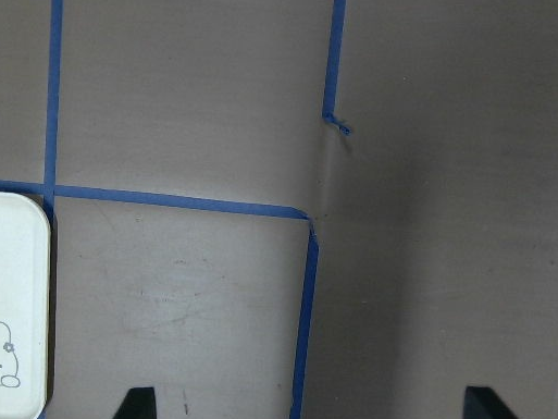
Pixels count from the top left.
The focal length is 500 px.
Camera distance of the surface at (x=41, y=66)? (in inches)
17.3 in
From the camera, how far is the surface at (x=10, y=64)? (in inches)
17.3 in
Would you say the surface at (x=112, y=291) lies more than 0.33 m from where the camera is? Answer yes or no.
yes
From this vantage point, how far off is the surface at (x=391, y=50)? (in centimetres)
43.1 cm
